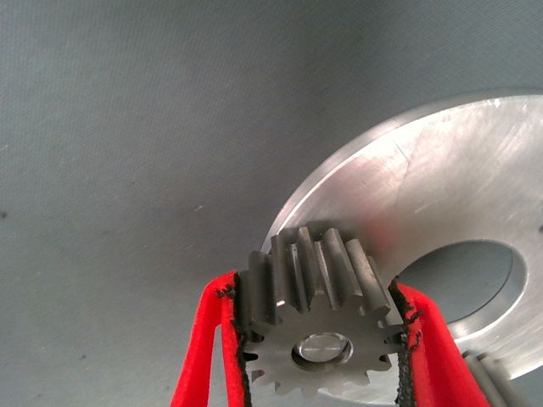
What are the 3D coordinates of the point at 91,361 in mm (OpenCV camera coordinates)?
(-79, 65, 139)

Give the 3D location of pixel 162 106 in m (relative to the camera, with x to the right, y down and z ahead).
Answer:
(-0.030, -0.027, 0.087)

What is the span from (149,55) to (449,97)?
7.9 centimetres

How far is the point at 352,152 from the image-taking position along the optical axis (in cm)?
9.1

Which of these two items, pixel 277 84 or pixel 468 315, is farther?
pixel 468 315

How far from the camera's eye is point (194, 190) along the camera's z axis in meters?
0.100

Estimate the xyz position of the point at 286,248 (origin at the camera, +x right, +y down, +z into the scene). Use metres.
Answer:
(0.003, 0.012, 0.093)

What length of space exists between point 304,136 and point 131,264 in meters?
0.073

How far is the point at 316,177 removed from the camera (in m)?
0.096

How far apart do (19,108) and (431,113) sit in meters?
0.107

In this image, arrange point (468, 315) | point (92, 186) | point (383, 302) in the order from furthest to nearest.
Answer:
1. point (468, 315)
2. point (92, 186)
3. point (383, 302)

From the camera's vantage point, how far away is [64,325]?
0.416 feet

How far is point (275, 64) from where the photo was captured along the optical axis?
3.27 inches

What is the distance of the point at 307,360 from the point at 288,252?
0.096 ft

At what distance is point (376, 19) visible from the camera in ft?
0.260

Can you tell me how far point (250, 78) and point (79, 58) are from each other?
1.64 inches

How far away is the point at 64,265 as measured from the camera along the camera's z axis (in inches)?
4.40

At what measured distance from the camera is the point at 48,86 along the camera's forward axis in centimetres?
8.2

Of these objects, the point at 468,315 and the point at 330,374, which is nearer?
the point at 330,374

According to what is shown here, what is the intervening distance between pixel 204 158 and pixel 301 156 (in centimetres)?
2.8

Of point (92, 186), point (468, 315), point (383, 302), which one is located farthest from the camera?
point (468, 315)

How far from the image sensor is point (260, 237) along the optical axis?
110 mm
